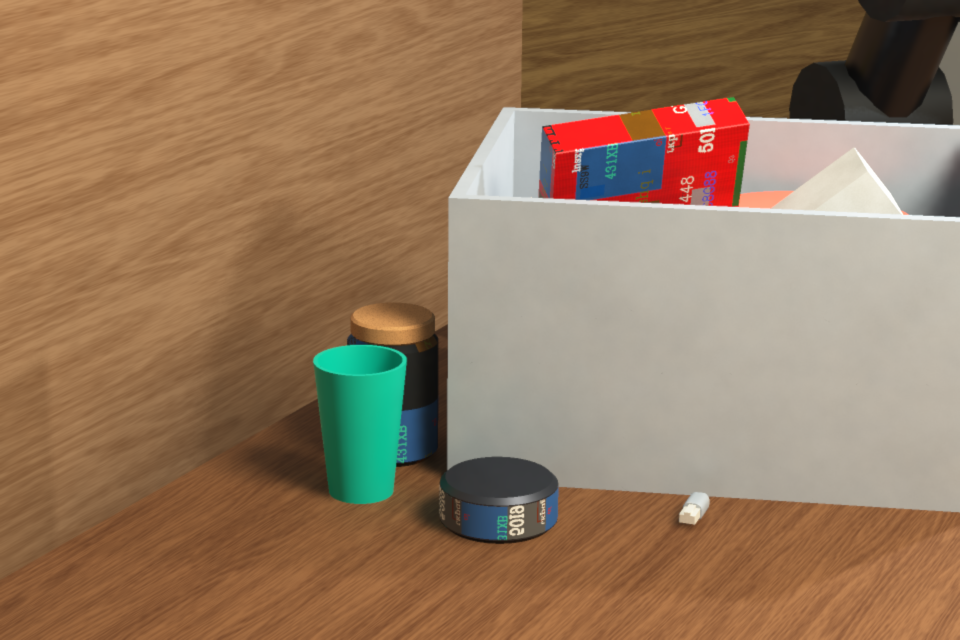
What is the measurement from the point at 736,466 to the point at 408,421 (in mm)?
249

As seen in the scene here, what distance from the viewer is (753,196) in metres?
1.79

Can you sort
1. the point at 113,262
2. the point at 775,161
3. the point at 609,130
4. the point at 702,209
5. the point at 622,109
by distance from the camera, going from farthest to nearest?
the point at 622,109 → the point at 113,262 → the point at 775,161 → the point at 609,130 → the point at 702,209

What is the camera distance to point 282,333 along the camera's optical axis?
2326mm

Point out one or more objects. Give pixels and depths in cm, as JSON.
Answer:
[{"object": "cup", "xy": [360, 419], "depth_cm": 155.8}, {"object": "box", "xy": [649, 156], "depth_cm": 165.3}]

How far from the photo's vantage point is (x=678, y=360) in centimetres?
157.6

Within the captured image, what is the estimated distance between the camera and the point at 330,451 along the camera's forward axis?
158.0 centimetres

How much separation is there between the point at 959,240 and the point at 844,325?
10.1 centimetres

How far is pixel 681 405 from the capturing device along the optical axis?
1.59m

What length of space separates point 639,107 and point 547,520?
145.23 inches

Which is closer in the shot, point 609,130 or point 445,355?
point 609,130

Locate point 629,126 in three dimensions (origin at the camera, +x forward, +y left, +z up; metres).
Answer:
(1.652, -0.114, 0.148)

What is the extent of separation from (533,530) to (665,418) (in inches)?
5.62

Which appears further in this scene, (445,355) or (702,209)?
(445,355)

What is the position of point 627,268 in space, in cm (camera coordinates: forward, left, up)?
(156.0, -10.6, 3.7)

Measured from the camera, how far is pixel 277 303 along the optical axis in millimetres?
2307

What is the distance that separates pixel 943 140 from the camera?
5.869 feet

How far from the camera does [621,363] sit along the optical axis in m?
1.58
